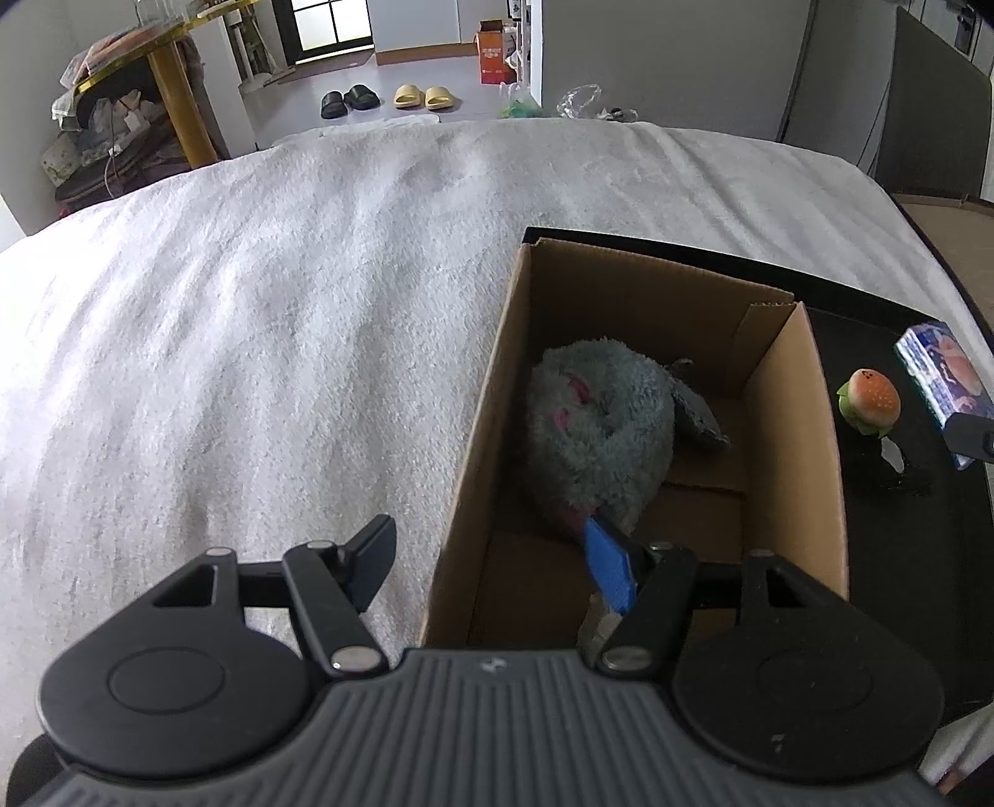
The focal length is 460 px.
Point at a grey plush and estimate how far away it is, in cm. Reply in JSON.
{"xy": [597, 435], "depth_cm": 18.3}
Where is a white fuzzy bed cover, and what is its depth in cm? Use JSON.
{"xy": [280, 348], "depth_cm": 31.1}
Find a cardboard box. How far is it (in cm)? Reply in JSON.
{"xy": [802, 435], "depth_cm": 17.3}
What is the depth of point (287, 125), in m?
1.558
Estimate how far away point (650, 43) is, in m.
0.974
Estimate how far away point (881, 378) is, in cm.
23.6
